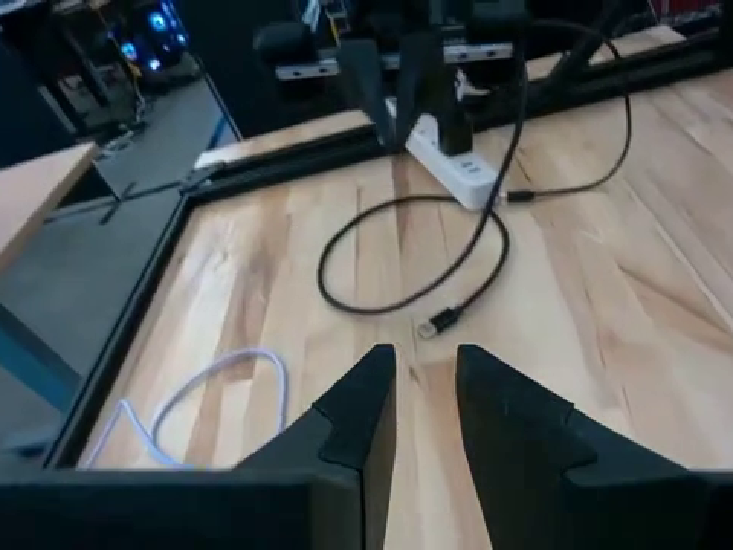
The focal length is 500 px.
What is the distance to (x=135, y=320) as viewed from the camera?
21.18 inches

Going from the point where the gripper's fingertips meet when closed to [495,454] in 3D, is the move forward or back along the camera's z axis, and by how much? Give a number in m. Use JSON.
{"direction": "back", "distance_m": 0.031}

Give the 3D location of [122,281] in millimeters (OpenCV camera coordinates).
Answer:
(-1103, 31, 2266)

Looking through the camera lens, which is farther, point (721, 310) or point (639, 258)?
point (639, 258)

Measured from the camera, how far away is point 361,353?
0.42m

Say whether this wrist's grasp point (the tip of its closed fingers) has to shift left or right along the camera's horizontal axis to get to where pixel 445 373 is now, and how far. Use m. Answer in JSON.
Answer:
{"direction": "right", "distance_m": 0.048}

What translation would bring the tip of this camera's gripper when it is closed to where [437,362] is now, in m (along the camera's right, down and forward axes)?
(0.043, 0.049, 0.281)

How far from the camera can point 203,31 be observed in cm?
231.3

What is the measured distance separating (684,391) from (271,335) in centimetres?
33.7

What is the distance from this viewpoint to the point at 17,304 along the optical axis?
7.911 feet

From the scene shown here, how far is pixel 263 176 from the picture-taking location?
690 mm

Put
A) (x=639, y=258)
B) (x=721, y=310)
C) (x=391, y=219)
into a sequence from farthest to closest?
(x=391, y=219)
(x=639, y=258)
(x=721, y=310)

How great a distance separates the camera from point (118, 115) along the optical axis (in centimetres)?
386.7

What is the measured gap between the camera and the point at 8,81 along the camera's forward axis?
2643mm

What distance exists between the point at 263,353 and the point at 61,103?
401.2 centimetres

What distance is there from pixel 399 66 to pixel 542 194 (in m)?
0.24

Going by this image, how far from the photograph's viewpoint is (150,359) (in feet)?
1.62

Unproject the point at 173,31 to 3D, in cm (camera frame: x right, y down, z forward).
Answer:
(-163.7, -206.7, 423.7)

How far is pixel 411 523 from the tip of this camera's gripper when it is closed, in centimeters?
23.8

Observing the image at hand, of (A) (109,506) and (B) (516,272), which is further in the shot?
(B) (516,272)

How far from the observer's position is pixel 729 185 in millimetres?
441

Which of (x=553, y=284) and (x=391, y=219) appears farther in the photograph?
(x=391, y=219)

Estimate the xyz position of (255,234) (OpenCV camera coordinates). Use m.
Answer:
(-0.135, -0.050, 0.611)

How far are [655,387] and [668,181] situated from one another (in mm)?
243

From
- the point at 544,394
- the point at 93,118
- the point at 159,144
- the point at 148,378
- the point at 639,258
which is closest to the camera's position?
the point at 544,394

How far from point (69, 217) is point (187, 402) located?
3.10 m

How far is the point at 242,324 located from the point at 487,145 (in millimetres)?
363
